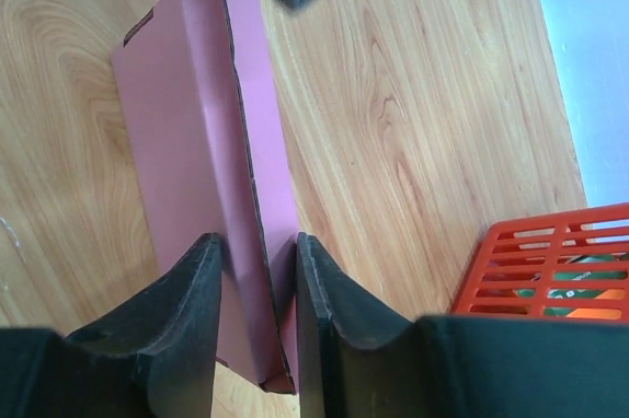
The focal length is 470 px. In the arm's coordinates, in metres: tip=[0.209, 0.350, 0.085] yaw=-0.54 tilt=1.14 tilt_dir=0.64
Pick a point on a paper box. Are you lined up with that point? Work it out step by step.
Paper box: at (193, 69)
Spot straight below the gripper: (236, 249)
Error right in the image ≈ -0.021 m
Error up in the image ≈ 0.053 m
Image right, in the arm's axes = (cos(yaw), sin(yaw)) = (cos(-0.54), sin(-0.54)) = (0.858, -0.514)
Image up, in the arm's axes = (-sin(yaw), cos(yaw)) = (0.514, 0.858)
Move = error right * image right + error up * image up = -0.021 * (0.858, -0.514) + 0.053 * (0.514, 0.858) = (0.009, 0.056) m
Goal = tip + move = (0.209, 0.350) + (0.009, 0.056) = (0.218, 0.406) m
Distance to move = sqrt(0.009^2 + 0.056^2) = 0.057 m
Lined up (within 0.02 m)? 0.057 >= 0.02, so no
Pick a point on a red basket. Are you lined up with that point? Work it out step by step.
Red basket: at (619, 262)
Spot straight below the gripper: (236, 249)
Error right in the image ≈ 0.268 m
Error up in the image ≈ -0.007 m
Image right, in the arm's axes = (cos(yaw), sin(yaw)) = (cos(-0.54), sin(-0.54)) = (0.858, -0.514)
Image up, in the arm's axes = (-sin(yaw), cos(yaw)) = (0.514, 0.858)
Move = error right * image right + error up * image up = 0.268 * (0.858, -0.514) + (-0.007) * (0.514, 0.858) = (0.226, -0.144) m
Goal = tip + move = (0.209, 0.350) + (0.226, -0.144) = (0.435, 0.206) m
Distance to move = sqrt(0.226^2 + (-0.144)^2) = 0.268 m
Lined up (within 0.02 m)? 0.268 >= 0.02, so no
